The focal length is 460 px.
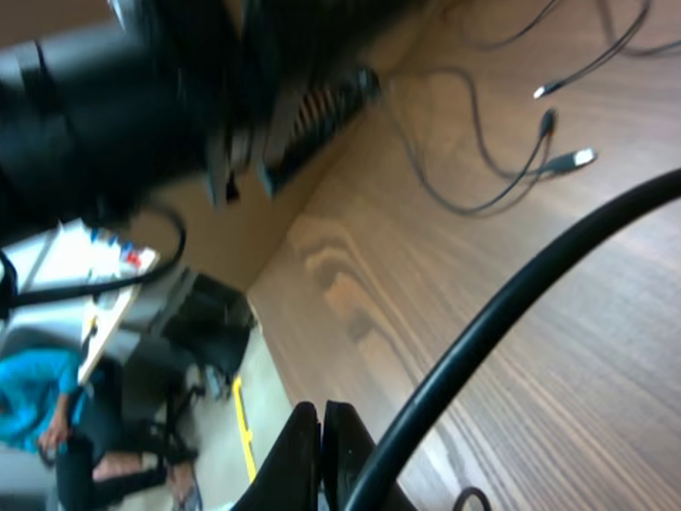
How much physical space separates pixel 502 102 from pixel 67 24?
0.546m

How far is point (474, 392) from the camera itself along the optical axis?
459mm

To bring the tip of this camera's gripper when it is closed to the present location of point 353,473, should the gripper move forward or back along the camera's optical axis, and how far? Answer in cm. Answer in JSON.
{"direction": "back", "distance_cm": 3.1}

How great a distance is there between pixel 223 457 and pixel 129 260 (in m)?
1.027

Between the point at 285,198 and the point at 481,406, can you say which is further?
the point at 285,198

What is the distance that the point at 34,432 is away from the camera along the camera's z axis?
2.202m

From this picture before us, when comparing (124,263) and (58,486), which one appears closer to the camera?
(124,263)

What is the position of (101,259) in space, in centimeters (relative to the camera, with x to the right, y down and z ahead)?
(-109.2, 1.6, 206.2)

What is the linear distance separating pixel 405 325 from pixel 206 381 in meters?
2.209

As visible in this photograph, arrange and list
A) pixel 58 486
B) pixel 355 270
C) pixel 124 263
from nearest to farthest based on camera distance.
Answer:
1. pixel 355 270
2. pixel 124 263
3. pixel 58 486

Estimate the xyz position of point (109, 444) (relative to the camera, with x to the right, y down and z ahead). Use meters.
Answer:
(-1.111, 0.913, 2.172)

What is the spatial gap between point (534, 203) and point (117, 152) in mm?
447

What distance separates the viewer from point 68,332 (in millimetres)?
2379

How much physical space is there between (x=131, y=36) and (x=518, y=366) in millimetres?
415

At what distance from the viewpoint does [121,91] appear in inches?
5.13

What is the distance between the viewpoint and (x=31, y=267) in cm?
220.4

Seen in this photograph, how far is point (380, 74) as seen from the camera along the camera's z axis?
804mm

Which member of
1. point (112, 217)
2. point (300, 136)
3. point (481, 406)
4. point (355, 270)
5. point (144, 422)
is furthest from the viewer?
point (144, 422)

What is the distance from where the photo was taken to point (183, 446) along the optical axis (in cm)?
248.0

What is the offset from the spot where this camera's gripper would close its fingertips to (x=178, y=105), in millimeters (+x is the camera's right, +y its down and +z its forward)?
(-45, -79, 40)

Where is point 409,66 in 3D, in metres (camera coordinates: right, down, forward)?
(0.115, -0.318, 0.773)

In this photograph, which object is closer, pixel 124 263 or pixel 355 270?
pixel 355 270

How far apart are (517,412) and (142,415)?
278.0cm

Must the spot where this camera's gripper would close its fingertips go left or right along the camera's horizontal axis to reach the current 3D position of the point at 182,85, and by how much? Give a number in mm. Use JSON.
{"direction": "left", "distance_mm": 41}

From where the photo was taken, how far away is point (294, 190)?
843mm

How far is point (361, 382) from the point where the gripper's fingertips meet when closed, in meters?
0.503

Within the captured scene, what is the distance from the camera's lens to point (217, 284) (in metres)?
2.537
